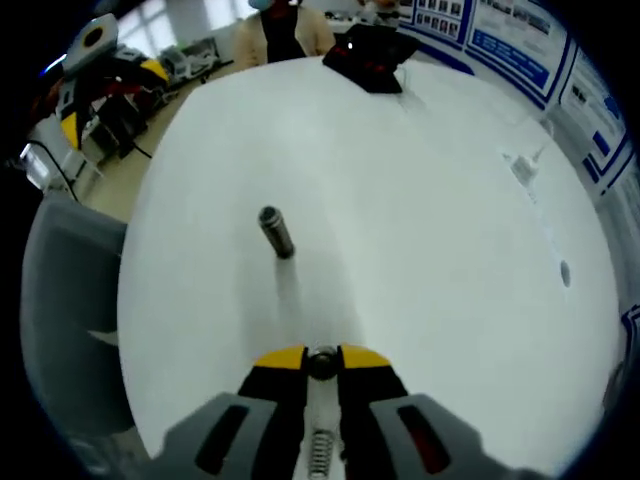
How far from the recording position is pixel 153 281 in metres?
0.163

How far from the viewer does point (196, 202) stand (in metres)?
0.199

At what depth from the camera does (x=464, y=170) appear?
8.21 inches

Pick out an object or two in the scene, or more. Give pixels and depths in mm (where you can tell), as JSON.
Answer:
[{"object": "spring", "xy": [317, 448]}, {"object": "pin", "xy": [275, 232], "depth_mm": 129}]

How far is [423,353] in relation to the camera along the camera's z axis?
134 millimetres

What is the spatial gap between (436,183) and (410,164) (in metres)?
0.037

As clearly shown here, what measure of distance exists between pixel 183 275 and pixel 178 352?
0.239 ft

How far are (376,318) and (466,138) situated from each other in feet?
0.994

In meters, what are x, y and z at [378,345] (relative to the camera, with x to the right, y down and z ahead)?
(0.041, 0.072, 0.140)

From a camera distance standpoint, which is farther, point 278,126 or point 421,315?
point 278,126

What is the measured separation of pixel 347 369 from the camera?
0.076m

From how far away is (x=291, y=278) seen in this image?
0.534 feet

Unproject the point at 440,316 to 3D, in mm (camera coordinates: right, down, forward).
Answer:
(95, 56, 145)

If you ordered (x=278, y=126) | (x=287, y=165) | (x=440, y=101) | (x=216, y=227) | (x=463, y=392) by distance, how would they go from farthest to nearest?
(x=440, y=101), (x=278, y=126), (x=287, y=165), (x=216, y=227), (x=463, y=392)

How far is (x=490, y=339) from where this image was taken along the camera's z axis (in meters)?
0.131

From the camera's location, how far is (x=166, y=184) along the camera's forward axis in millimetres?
217

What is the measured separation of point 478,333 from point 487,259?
0.074 m

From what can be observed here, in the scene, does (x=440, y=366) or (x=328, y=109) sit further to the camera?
(x=328, y=109)
